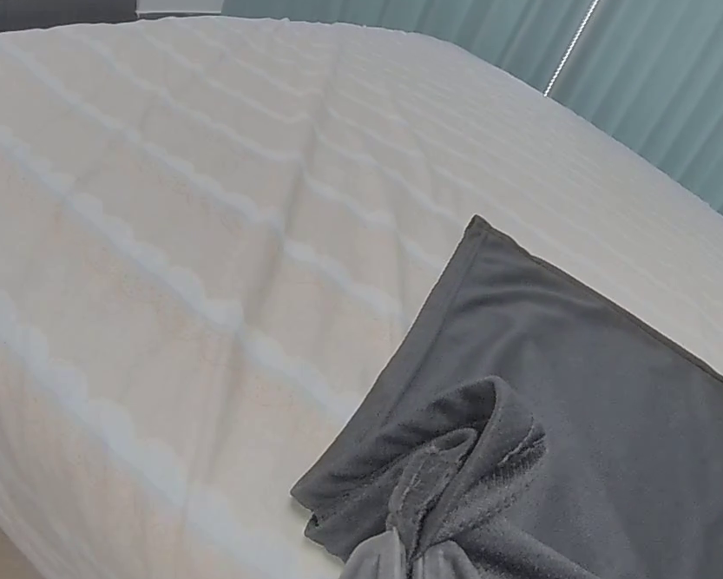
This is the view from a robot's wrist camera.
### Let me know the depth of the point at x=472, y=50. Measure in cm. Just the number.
162.0

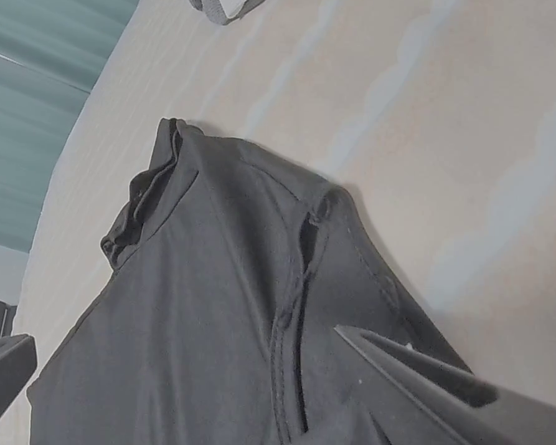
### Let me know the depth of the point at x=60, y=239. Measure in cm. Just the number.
61.1

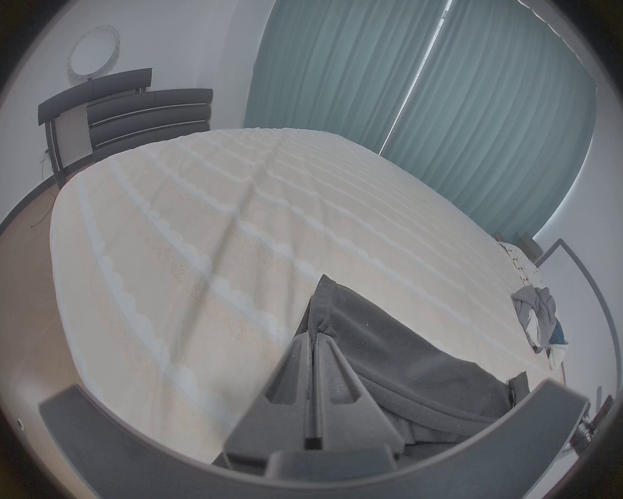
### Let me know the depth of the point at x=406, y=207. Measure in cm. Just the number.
45.1

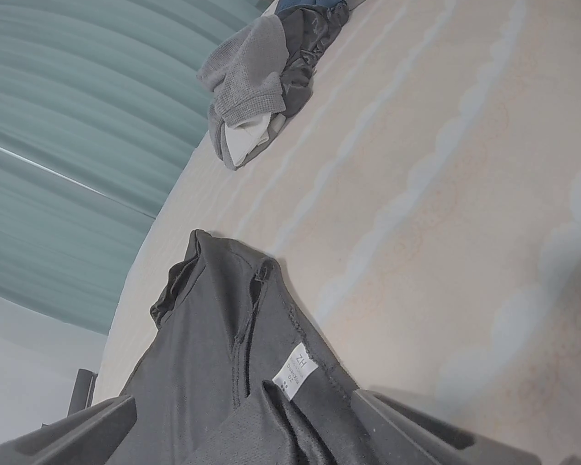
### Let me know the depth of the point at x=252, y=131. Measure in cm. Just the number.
30.8

